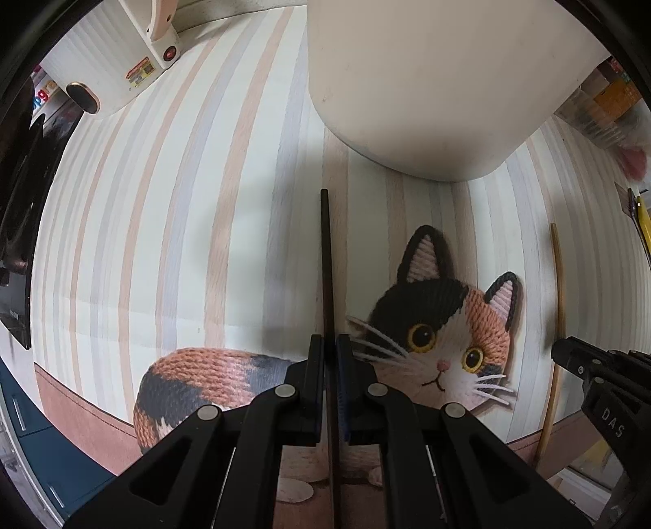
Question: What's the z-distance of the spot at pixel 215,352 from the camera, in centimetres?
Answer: Around 12.8cm.

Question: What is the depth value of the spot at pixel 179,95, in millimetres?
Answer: The spot at pixel 179,95 sits about 155mm away.

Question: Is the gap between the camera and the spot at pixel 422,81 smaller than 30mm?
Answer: No

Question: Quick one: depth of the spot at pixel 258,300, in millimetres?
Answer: It's 133mm away.

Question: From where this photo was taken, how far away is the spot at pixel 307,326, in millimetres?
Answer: Approximately 131mm.

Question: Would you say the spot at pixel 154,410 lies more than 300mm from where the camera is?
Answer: No

